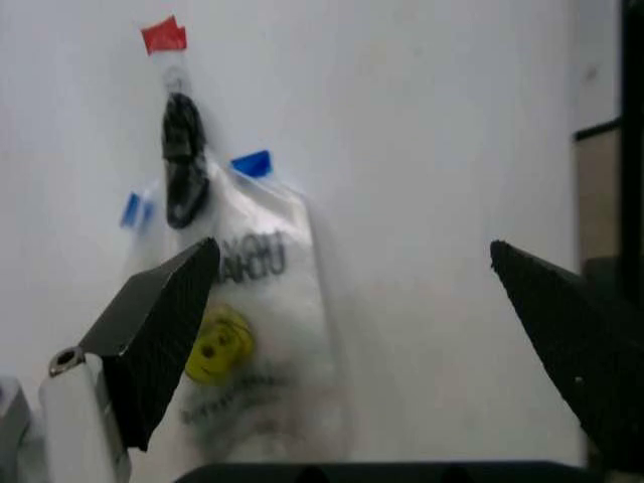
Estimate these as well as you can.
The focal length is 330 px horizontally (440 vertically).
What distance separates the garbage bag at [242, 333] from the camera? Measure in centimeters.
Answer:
About 47.7 centimeters
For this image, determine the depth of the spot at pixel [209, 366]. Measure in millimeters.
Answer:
About 465 millimeters
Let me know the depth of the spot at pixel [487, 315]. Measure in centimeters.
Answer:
About 49.7 centimeters
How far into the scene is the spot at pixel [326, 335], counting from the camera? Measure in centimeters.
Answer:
About 45.7 centimeters
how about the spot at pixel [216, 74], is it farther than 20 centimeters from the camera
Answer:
Yes
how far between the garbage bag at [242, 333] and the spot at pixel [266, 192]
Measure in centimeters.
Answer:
About 15.8 centimeters
